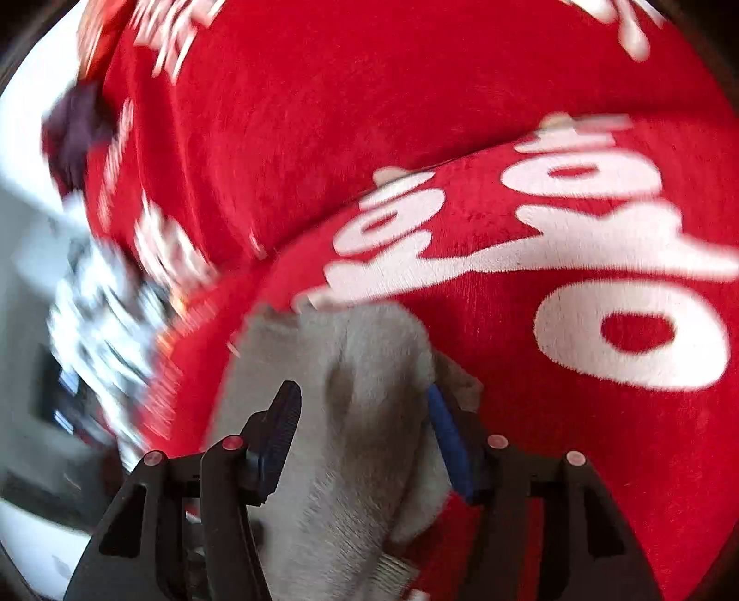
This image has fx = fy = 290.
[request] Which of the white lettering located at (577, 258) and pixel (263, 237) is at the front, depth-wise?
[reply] The white lettering located at (577, 258).
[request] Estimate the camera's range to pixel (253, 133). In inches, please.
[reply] 10.7in.
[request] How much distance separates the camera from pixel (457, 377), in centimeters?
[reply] 13.8cm.
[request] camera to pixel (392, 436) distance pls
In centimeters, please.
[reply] 12.9cm.
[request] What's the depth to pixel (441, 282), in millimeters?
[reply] 196mm.
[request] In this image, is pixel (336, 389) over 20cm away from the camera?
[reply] No.
